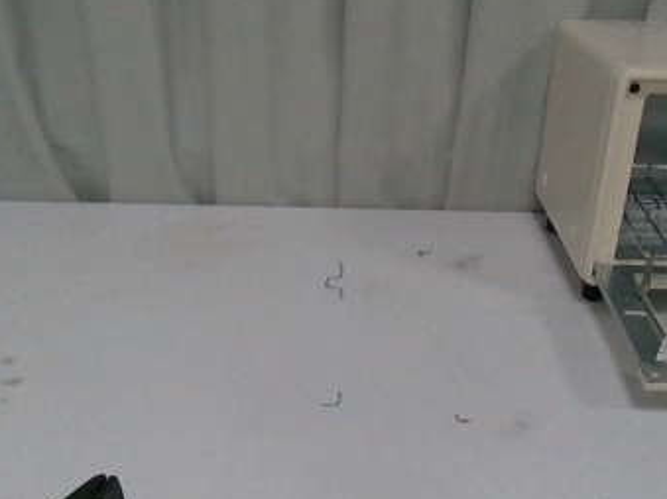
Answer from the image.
> Compare the spot at x=38, y=431 with the spot at x=187, y=142: which one is closer to the camera?
the spot at x=38, y=431
> Find the real distance, not the image one, between the spot at x=246, y=338 and the spot at x=38, y=431.
about 6.6 inches
> Depth reading at the spot at x=28, y=480?
about 18.5 inches
> Taking 40 inches as the threshold, is the spot at x=170, y=494 beyond it from the camera? (Y/N)
N
> Range to the spot at x=246, y=338?
about 24.0 inches
> Now find how far the spot at x=170, y=494 is from the spot at x=229, y=232.
about 14.9 inches
> Would the spot at x=229, y=232 be more than 16 inches from the camera in this shot? (Y/N)
Y
> what is distance between the spot at x=28, y=480 and the spot at x=187, y=142
about 16.6 inches
